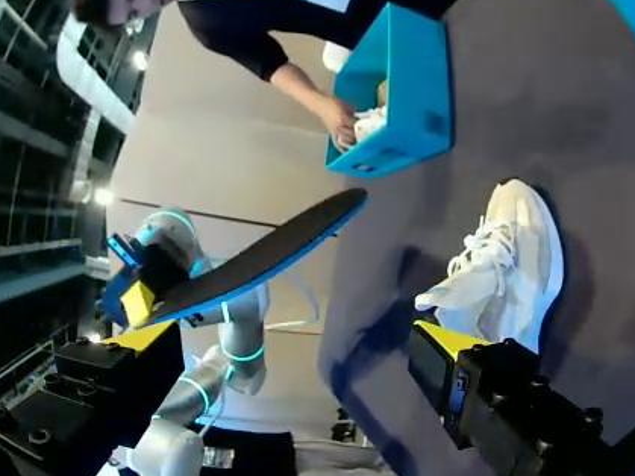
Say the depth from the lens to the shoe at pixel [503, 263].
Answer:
Maybe 30.0 centimetres.
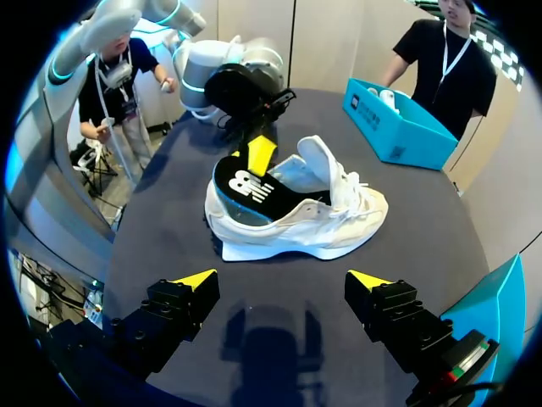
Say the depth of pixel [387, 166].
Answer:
Maybe 41.4 centimetres.
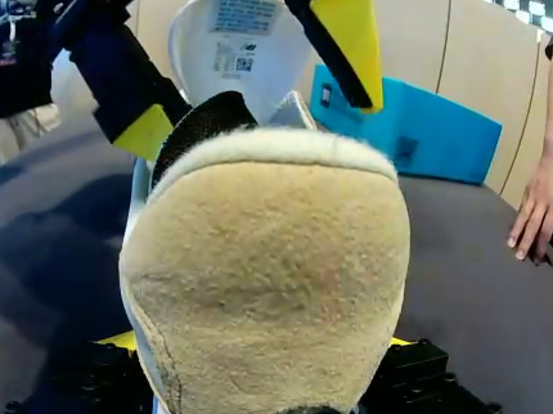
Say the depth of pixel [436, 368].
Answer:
Maybe 6.1 centimetres.
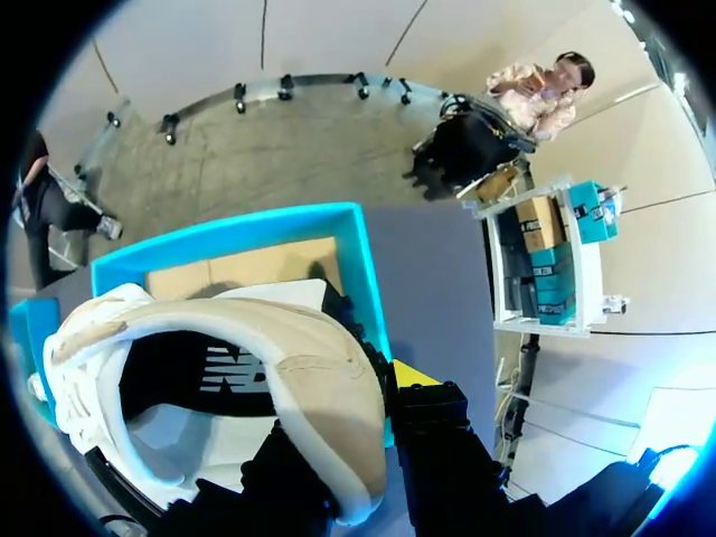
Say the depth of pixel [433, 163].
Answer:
Maybe 124.3 centimetres.
